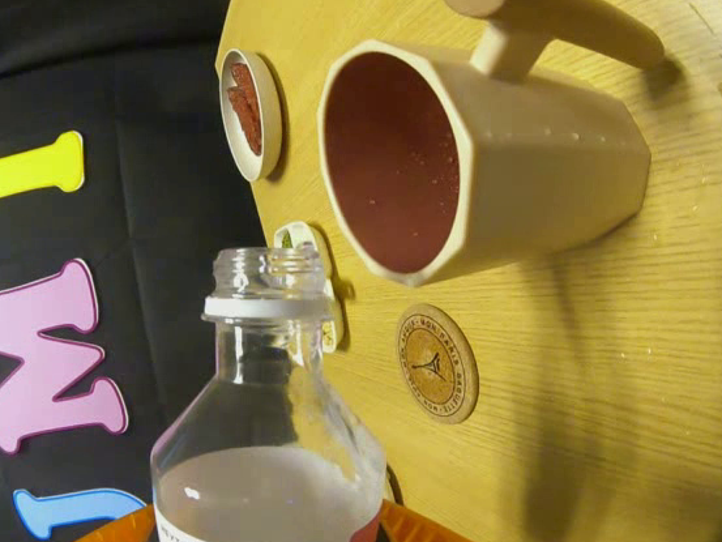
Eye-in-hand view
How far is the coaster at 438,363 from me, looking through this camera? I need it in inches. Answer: Its depth is about 13.0 in.
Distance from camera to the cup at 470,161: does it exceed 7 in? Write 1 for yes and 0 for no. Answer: 0
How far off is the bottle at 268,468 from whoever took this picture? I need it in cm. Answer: The depth is 8.2 cm.
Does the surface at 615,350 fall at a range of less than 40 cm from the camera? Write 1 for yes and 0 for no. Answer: 1
